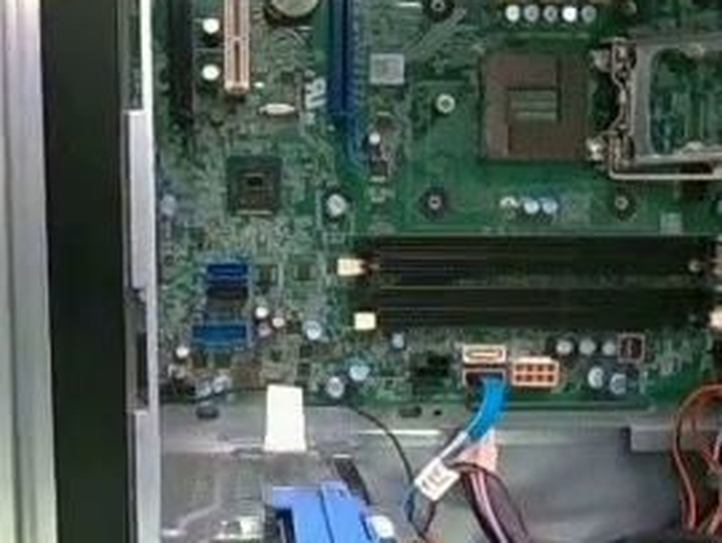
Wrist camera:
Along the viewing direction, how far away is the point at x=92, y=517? 26.5 cm
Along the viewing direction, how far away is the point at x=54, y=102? 26.2 cm
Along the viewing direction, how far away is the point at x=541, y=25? 43.5 cm
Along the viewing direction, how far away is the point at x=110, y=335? 26.5 cm
